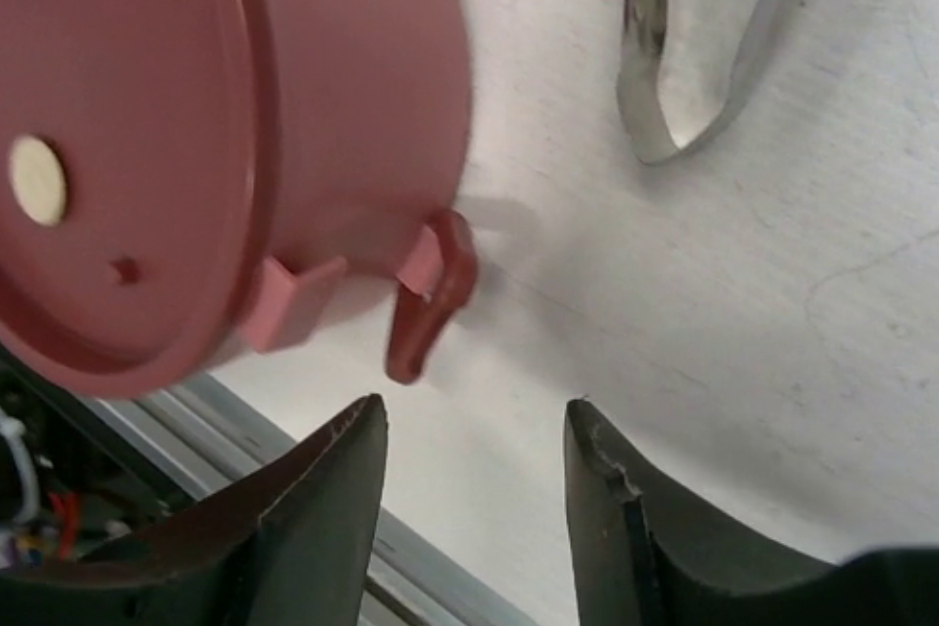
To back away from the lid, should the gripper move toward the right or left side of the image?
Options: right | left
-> right
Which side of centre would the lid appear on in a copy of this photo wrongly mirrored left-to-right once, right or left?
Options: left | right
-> right
